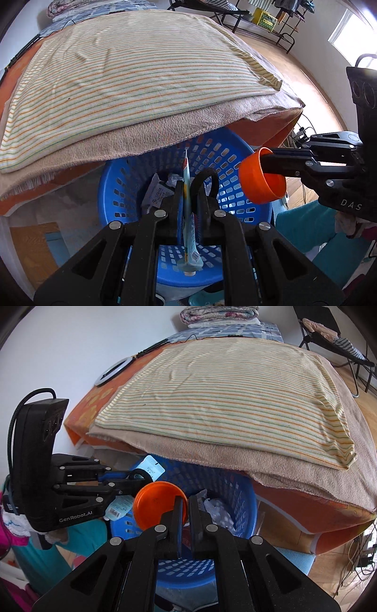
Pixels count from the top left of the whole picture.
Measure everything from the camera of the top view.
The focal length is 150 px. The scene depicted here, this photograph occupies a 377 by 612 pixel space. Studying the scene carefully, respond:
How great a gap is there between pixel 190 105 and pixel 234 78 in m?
0.118

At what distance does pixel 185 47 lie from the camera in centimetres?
22.2

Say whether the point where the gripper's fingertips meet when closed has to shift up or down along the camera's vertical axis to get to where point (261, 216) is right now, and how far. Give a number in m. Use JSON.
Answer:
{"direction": "down", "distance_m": 0.071}

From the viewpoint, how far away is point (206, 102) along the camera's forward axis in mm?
166

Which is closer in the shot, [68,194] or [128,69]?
[128,69]

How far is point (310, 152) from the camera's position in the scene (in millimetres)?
98

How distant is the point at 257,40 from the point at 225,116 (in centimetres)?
224.1

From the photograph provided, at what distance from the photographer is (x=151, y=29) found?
0.783 ft

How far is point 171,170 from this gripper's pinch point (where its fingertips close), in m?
0.252

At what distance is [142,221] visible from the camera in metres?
0.067

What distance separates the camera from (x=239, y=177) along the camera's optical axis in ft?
0.348

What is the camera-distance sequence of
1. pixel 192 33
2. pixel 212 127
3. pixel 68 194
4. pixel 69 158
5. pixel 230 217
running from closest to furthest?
pixel 230 217 → pixel 69 158 → pixel 212 127 → pixel 192 33 → pixel 68 194

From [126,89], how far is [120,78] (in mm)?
24

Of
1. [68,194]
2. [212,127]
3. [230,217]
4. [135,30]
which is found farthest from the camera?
[68,194]

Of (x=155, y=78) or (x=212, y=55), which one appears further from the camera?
(x=212, y=55)

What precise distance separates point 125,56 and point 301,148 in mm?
259

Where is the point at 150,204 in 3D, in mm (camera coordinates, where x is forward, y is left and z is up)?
(337, 98, -142)

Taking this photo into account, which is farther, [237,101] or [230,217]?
[237,101]

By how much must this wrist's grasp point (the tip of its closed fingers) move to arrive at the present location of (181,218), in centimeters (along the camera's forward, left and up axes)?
(-5.2, 0.4, -0.7)

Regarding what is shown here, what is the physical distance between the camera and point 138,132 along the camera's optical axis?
134mm

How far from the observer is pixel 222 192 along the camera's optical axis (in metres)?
0.322

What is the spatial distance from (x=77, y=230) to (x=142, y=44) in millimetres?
502

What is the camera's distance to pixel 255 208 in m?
0.212

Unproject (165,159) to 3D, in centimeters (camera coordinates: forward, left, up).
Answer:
(32.7, 5.3, -2.6)

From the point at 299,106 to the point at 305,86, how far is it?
1.629 metres

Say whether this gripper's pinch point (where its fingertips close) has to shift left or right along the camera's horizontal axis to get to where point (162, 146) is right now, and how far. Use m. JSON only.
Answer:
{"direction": "left", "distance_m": 0.026}

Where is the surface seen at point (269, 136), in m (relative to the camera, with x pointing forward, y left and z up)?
(0.369, -0.230, 0.034)
